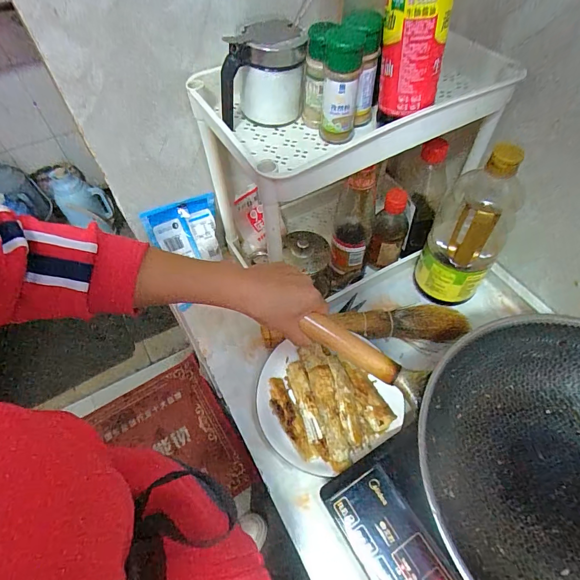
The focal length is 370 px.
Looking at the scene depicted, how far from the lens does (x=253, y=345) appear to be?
1.903ft

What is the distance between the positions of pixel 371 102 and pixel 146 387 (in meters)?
1.169

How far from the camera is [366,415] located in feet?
1.583

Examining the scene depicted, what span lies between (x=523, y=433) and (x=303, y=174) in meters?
0.391

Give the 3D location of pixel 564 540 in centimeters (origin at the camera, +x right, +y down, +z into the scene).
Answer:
(27.9, 25.5, 37.7)

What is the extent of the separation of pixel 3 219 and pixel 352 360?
1.081ft

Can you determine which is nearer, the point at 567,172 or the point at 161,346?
the point at 567,172

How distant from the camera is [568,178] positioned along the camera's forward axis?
18.46 inches

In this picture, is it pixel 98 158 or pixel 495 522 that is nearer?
pixel 495 522

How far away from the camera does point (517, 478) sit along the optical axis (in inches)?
16.20

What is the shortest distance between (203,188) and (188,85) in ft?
0.540

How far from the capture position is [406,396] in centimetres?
39.4

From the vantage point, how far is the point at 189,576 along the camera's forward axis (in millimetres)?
269

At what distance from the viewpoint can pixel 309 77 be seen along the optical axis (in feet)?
1.336

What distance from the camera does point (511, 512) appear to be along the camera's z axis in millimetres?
393

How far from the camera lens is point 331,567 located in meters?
0.428

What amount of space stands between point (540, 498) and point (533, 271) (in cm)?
31.3

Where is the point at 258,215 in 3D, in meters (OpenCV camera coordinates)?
(-0.054, -0.129, 0.639)

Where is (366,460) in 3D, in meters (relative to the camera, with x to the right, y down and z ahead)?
(0.089, 0.200, 0.434)

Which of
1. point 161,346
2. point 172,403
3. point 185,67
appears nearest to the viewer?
point 185,67

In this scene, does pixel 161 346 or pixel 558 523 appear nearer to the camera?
pixel 558 523

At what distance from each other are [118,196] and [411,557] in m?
0.555

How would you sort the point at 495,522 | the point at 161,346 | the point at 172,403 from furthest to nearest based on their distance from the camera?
the point at 161,346 → the point at 172,403 → the point at 495,522
